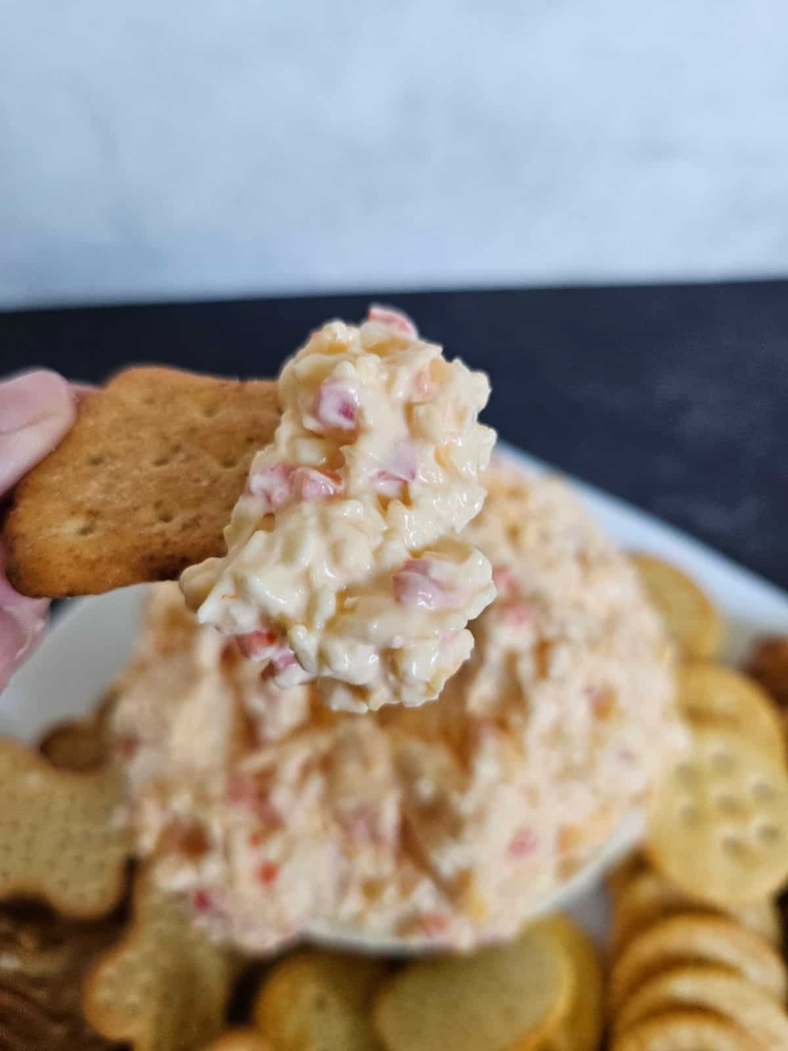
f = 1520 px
Seen from the camera, of the pimento cheese located at column 397, row 767 and the round cracker located at column 682, row 607 the further one is the round cracker.
The pimento cheese located at column 397, row 767 has a width of 11.4 cm.
